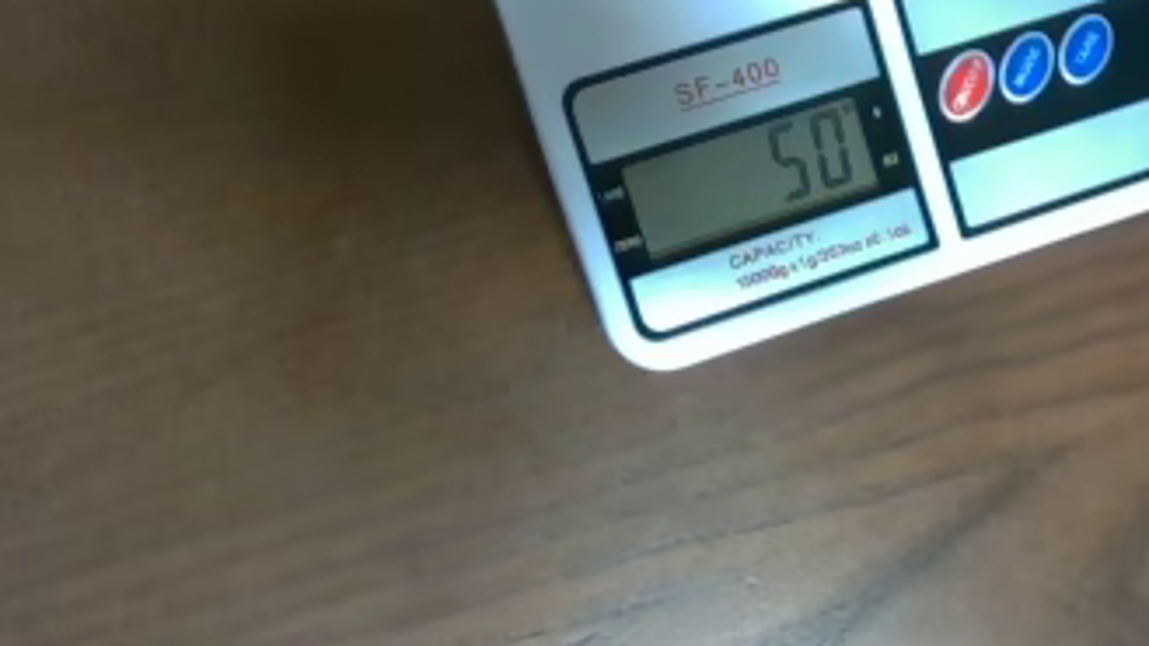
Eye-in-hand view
estimated depth of the display at [784, 169]: 23.8 cm
the display at [784, 169] measured length: 5.0 cm
the display at [784, 169] physical width: 2.0 cm
